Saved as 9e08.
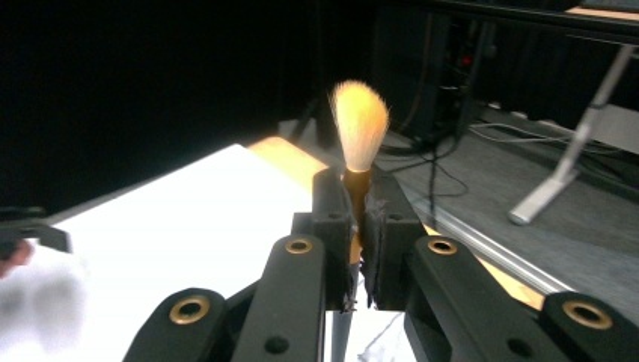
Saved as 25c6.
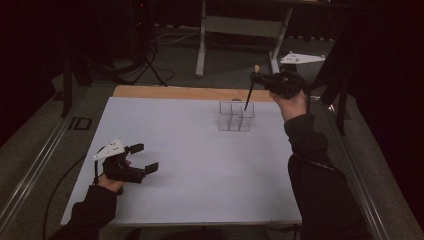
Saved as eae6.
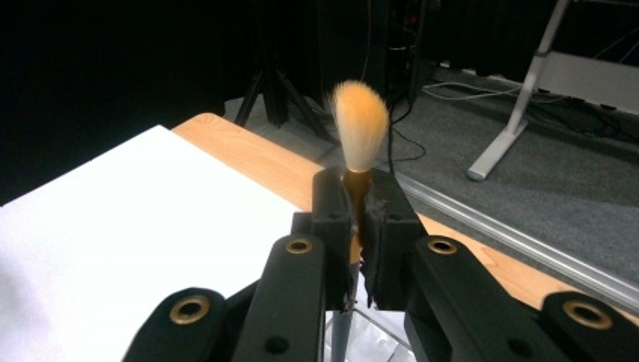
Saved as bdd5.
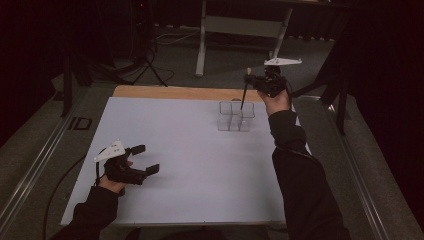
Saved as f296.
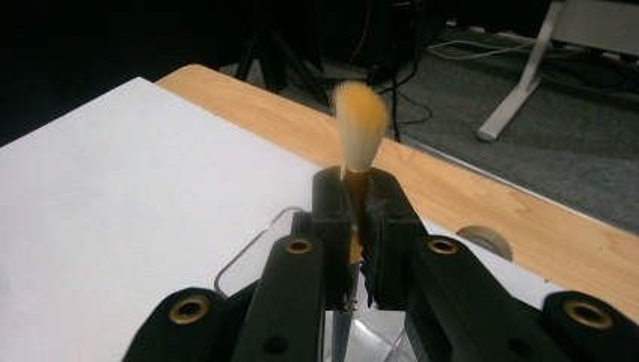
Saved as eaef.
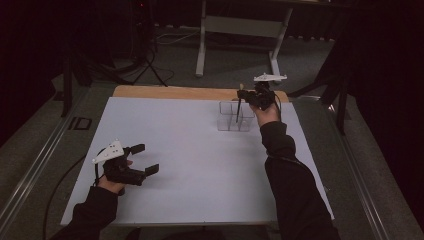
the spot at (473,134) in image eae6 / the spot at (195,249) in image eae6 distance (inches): 57.6
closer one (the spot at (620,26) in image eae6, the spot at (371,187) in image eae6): spot at (371,187) in image eae6
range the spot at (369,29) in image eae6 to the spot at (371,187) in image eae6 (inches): 55.5
